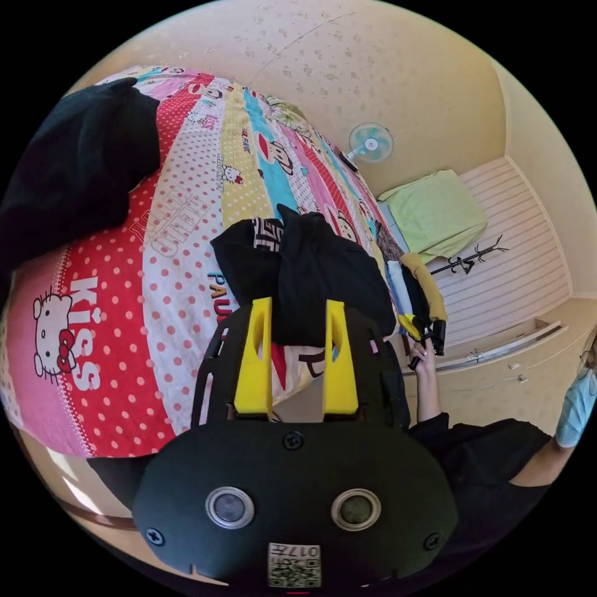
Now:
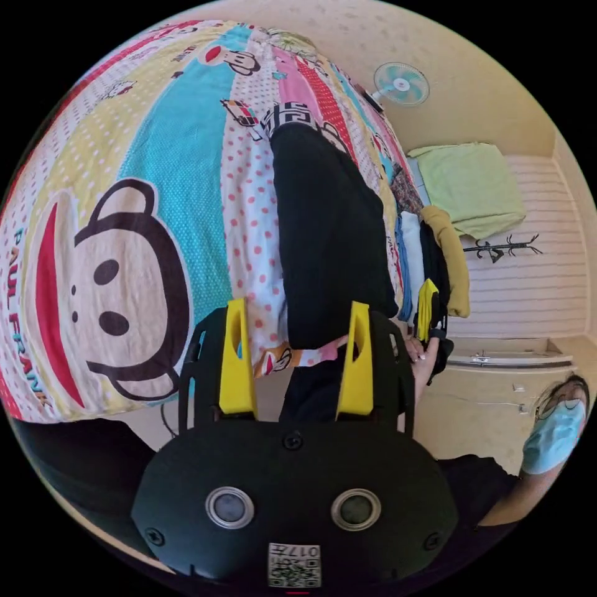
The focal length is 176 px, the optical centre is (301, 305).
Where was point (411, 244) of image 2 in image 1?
[397, 282]
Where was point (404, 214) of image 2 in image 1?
[389, 262]
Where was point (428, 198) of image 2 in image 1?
[401, 234]
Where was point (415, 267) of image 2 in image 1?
[403, 297]
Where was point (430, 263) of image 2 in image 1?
[412, 292]
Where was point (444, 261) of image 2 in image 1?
[421, 288]
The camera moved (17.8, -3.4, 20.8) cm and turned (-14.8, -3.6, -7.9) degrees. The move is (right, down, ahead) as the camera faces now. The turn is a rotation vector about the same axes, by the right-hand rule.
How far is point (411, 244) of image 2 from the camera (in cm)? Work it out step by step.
Match in image 1: (397, 282)
Lens distortion: too large to triangulate
Estimated depth ≈ 47.2 cm
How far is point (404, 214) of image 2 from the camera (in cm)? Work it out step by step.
Match in image 1: (389, 262)
Lens distortion: too large to triangulate
Estimated depth ≈ 47.6 cm
